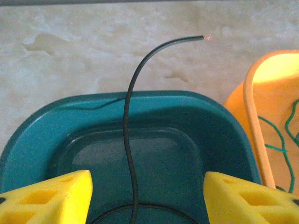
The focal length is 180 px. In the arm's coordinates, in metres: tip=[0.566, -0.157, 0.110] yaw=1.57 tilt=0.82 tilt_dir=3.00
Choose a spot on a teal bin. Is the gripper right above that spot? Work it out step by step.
Teal bin: pixel (37, 135)
Going straight down, the gripper lands at: (134, 180)
Offset right in the image ≈ -0.072 m
Offset up in the image ≈ 0.028 m
Image right, in the arm's axes = (cos(yaw), sin(yaw)) = (cos(1.57), sin(1.57)) = (0.001, 1.000)
Image up, in the arm's axes = (-sin(yaw), cos(yaw)) = (-1.000, 0.001)
Move = offset right × image right + offset up × image up = -0.072 × (0.001, 1.000) + 0.028 × (-1.000, 0.001) = (-0.028, -0.072) m
Target = tip + move = (0.566, -0.157) + (-0.028, -0.072) = (0.538, -0.229) m
Distance to move = √((-0.028)² + (-0.072)²) = 0.077 m
Lined up (within 0.02 m)? 0.077 ≥ 0.02, so no
